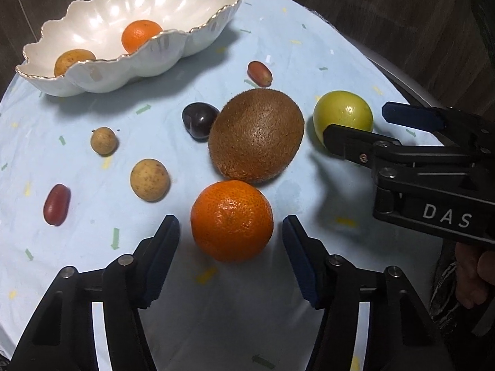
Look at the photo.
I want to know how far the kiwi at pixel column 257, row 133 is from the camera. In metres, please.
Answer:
Around 0.110 metres
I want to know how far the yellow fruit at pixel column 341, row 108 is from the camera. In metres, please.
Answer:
Around 0.126 metres
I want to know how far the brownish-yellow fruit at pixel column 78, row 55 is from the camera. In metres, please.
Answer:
Around 0.152 metres
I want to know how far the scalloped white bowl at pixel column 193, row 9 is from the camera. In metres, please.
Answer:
Around 0.245 metres
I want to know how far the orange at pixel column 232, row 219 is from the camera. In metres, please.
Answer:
Around 0.098 metres
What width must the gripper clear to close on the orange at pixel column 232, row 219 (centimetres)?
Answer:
Around 4.2 centimetres
